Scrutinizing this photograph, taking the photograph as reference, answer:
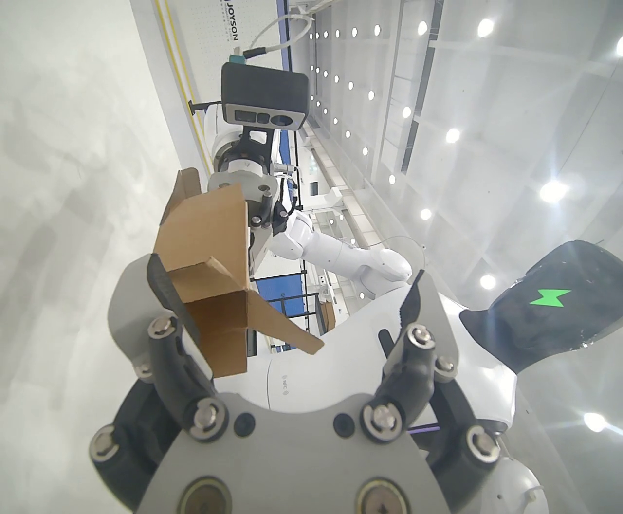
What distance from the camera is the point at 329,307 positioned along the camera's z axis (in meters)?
2.155

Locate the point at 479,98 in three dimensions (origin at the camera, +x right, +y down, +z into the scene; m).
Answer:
(2.670, -2.396, 3.196)

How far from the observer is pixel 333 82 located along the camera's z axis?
6.457 m

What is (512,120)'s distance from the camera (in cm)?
289.8

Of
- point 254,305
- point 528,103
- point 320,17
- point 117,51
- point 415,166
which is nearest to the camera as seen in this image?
point 254,305

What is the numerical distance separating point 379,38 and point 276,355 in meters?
6.531

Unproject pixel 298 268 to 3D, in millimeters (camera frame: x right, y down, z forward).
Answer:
(6, 126, 4157)

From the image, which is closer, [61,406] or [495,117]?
[61,406]

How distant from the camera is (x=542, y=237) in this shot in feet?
9.484

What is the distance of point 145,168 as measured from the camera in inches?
16.51

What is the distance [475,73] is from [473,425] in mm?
4878

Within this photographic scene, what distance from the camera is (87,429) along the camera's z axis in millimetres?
224

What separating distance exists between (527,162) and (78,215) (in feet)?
14.389

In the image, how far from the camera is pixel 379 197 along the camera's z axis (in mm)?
5723

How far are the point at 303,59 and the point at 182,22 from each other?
19.863 feet

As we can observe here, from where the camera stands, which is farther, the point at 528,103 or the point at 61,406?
the point at 528,103

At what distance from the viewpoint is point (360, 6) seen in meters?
4.759

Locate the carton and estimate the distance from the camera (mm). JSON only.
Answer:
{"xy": [213, 243], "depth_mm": 154}
